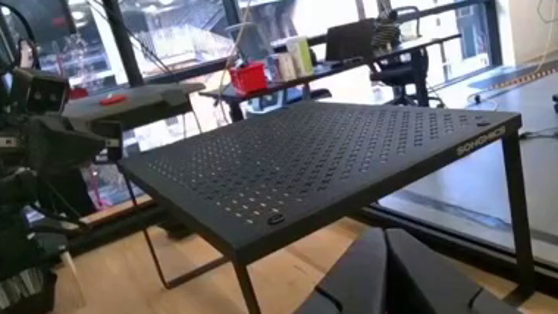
More than 30ft between the camera and the spot at (482, 16)?
no
The spot at (491, 78) from the spot at (519, 19), distance? In feet, please. Roughly is fine. Number only.
2
Say how much deeper the spot at (519, 19) sits than the spot at (341, 231). In feet, please. Roughly is fine. Number only.
13
Tell me: the spot at (301, 27) or the spot at (41, 19), which is nearer the camera?
spot at (41, 19)
